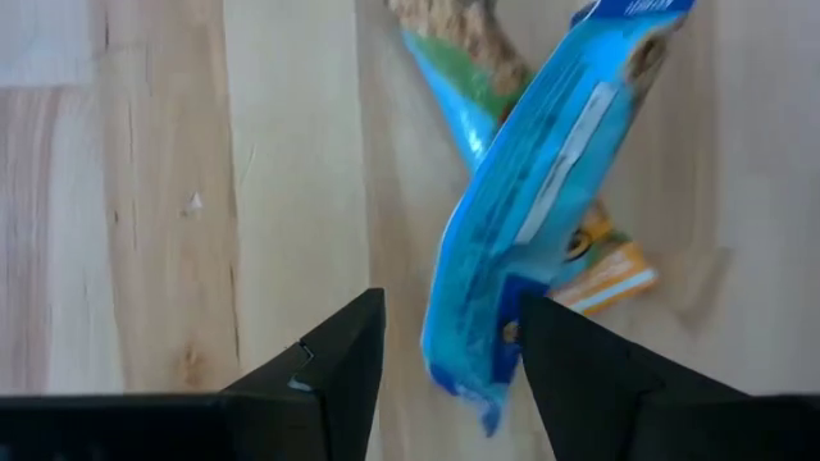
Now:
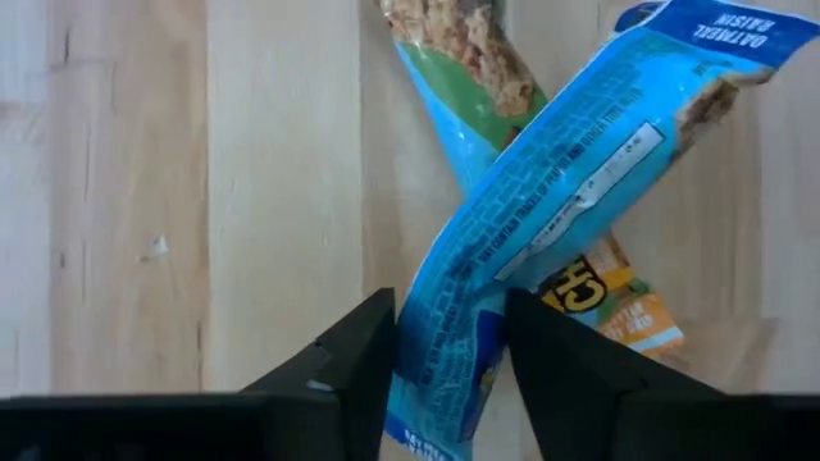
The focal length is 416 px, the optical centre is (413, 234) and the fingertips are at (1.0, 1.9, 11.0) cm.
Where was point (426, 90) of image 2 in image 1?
[430, 70]
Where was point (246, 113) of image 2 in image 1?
[262, 85]
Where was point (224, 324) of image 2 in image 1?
[253, 269]
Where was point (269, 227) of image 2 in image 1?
[288, 185]
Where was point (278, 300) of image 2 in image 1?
[298, 248]
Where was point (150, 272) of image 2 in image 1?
[189, 224]
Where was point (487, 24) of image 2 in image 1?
[482, 15]
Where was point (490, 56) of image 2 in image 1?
[486, 43]
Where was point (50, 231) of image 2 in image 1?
[104, 192]
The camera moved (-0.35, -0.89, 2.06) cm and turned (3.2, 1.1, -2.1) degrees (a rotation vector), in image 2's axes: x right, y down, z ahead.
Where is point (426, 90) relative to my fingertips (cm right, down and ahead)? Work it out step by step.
In image 1: (430, 70)
Lens distortion: small
Corrected for the turn = (430, 70) rotated by (-3.2, -1.1, 2.1) degrees = (427, 97)
Parallax in y = 97 - 90 = 7 px, too small to triangulate
Estimated depth ≈ 10.7 cm
Right of the camera = (x - centre x) * depth / focal length = (426 - 413) * 10.7 / 416 = 0.3 cm
Down from the camera = (y - centre y) * depth / focal length = (90 - 234) * 10.7 / 416 = -3.7 cm
Offset = (right, down, depth) - fingertips = (0.3, -3.7, 10.7) - (1.0, 1.9, 11.0) = (-0.7, -5.6, -0.3) cm
Would closing now pinch that exact spot? no
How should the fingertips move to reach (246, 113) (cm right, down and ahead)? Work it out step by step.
In image 1: (262, 85)
Lens distortion: small
Corrected for the turn = (262, 85) rotated by (-3.2, -1.1, 2.1) degrees = (261, 104)
Parallax in x = 261 - 246 = 15 px
Pixels from centre = 261 - 413 = -152 px
Depth = (focal length * move right - pixels from centre * move ahead) / parallax = (416 * (-0.35) - (-152) * 2.06) / 15 = (-145.6 - (-313.12)) / 15 = 167.52 / 15 = 11.2 cm
Right of the camera = (x - centre x) * depth / focal length = (246 - 413) * 11.2 / 416 = -4.5 cm
Down from the camera = (y - centre y) * depth / focal length = (113 - 234) * 11.2 / 416 = -3.3 cm
Offset = (right, down, depth) - fingertips = (-4.5, -3.3, 11.2) - (1.0, 1.9, 11.0) = (-5.5, -5.2, 0.2) cm
Would closing now pinch that exact spot? no
